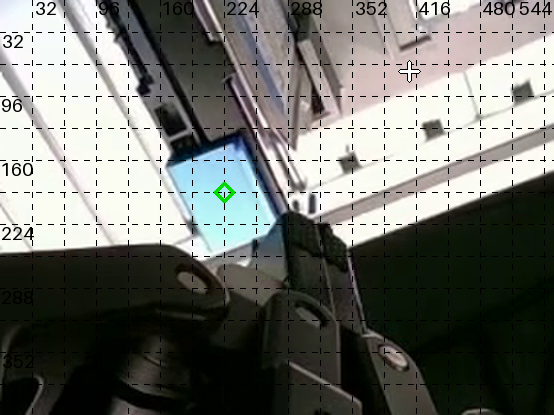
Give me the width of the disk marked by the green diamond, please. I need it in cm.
2.1 centimetres
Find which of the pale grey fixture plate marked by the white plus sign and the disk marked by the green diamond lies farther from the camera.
the pale grey fixture plate
